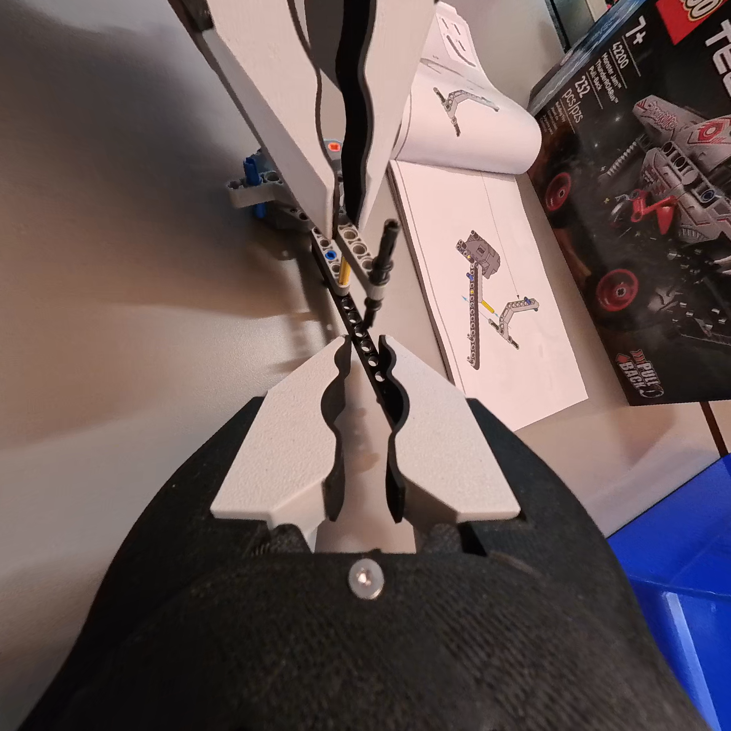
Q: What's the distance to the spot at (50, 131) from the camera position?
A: 5.3 inches
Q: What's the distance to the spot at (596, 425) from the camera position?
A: 9.6 inches
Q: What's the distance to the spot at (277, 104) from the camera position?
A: 3.2 inches
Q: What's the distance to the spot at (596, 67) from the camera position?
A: 8.6 inches
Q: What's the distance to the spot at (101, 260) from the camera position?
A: 5.2 inches
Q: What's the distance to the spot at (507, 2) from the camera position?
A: 12.9 inches
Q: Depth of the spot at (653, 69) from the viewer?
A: 7.7 inches
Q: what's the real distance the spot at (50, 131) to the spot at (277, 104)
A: 5.1 inches
